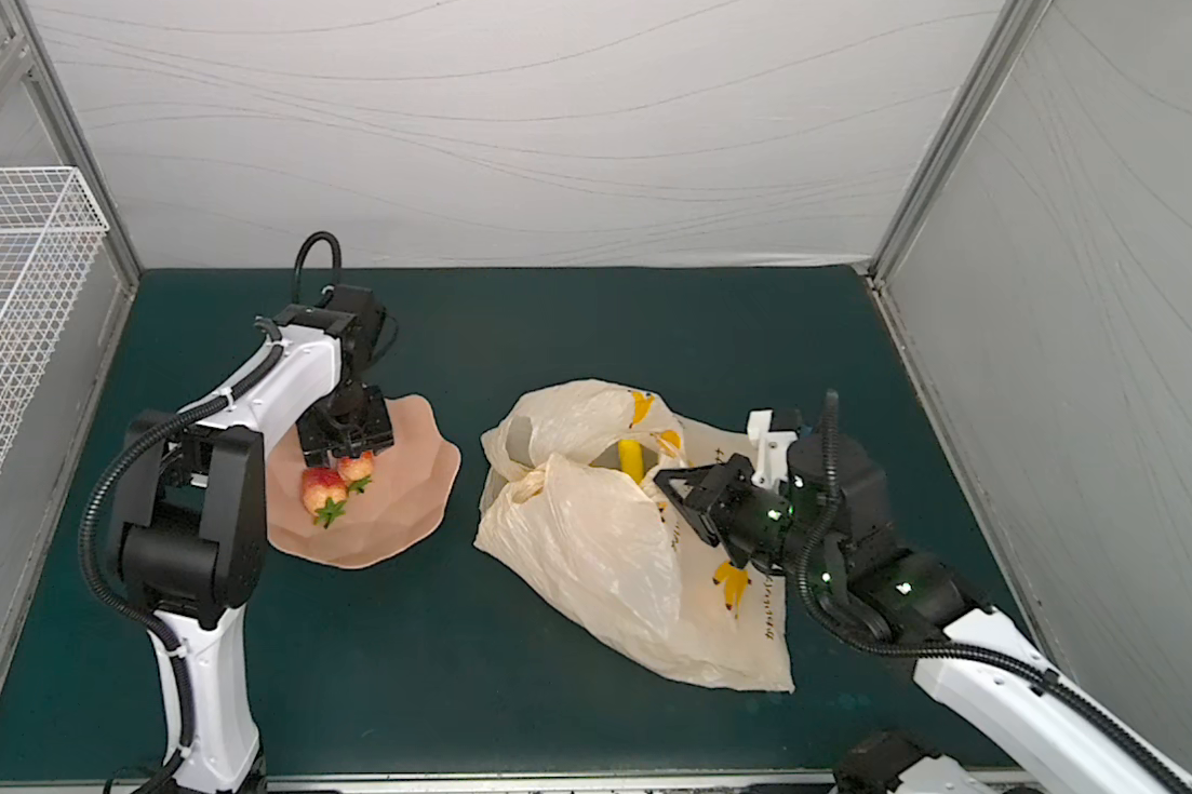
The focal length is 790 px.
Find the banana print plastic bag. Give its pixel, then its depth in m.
(574, 499), 0.764 m
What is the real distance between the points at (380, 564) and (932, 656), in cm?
53.3
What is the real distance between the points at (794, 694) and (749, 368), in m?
0.447
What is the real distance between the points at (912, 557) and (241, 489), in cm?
49.9
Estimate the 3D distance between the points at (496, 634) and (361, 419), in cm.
28.2
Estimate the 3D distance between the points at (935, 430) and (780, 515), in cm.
55.4
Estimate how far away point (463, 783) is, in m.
0.778
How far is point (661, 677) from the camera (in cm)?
82.8
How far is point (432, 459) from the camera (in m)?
0.983
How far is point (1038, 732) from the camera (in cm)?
48.2
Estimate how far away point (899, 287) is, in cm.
127.7
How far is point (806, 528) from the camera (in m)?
0.617
